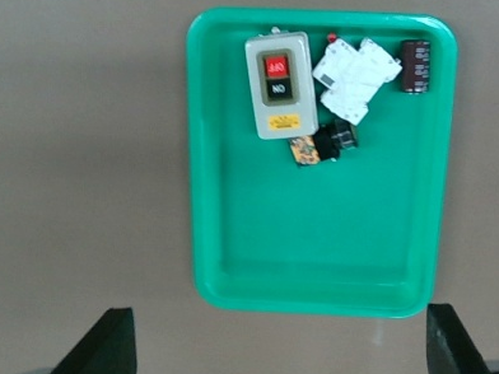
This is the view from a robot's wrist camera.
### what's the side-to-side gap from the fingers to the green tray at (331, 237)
Right by 2.9 cm.

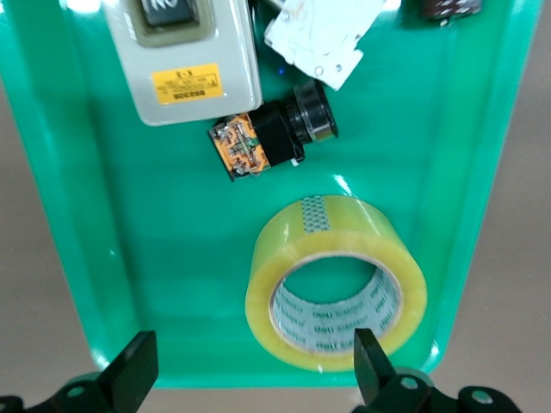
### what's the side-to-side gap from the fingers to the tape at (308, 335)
Right by 3.2 cm.

